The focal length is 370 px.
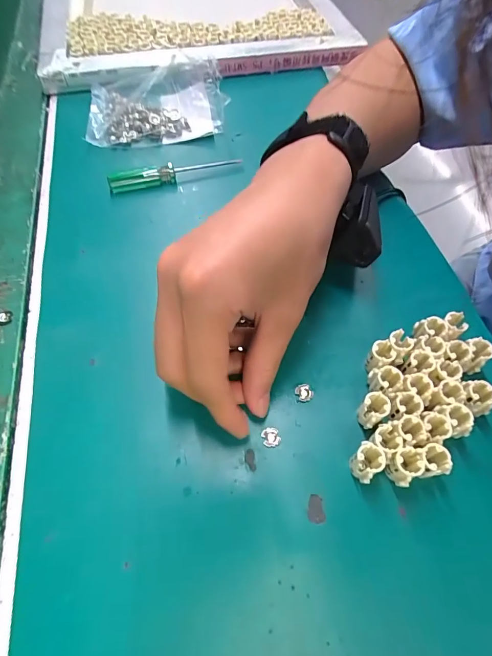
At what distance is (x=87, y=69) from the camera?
15.05 inches

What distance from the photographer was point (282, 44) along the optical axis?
41.8cm

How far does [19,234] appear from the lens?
0.963ft

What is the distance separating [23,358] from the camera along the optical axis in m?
0.242

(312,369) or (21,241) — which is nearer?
(312,369)

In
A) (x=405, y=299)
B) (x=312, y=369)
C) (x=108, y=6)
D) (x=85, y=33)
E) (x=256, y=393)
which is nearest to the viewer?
(x=256, y=393)

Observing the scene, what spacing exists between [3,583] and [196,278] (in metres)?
0.175

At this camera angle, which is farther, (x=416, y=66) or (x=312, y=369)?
(x=416, y=66)

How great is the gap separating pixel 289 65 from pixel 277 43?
0.084 feet

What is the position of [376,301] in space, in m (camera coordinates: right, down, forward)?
(0.096, -0.019, 0.275)

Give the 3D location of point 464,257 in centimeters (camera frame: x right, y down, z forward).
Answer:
(28.3, -9.1, 48.4)

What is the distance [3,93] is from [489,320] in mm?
573

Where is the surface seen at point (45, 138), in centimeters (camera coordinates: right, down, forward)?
(-19.3, -18.2, 36.0)

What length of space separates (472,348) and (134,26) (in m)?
0.485

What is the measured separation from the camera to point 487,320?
0.421 meters

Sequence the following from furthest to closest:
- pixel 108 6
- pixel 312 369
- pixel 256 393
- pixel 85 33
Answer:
pixel 108 6
pixel 85 33
pixel 312 369
pixel 256 393

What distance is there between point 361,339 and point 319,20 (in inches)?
16.36

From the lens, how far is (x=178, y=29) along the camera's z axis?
422 millimetres

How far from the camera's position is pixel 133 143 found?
13.85 inches

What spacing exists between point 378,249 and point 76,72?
1.183 feet

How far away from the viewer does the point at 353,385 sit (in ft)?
0.781

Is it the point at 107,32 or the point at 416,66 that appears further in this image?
the point at 107,32

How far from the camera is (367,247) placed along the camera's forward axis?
0.800ft
